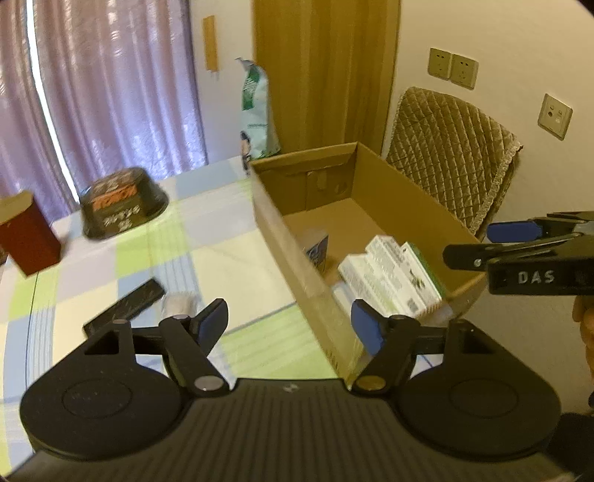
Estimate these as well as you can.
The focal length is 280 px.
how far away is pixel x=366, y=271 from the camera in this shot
33.0 centimetres.

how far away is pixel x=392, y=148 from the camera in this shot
85.0 centimetres.

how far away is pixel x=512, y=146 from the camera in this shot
48.2 centimetres.

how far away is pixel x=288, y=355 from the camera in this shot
33.2 centimetres.

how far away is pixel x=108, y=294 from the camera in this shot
38.7 centimetres.

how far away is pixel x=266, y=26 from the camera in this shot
52.5 centimetres.

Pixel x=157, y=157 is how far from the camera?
137.0 centimetres.

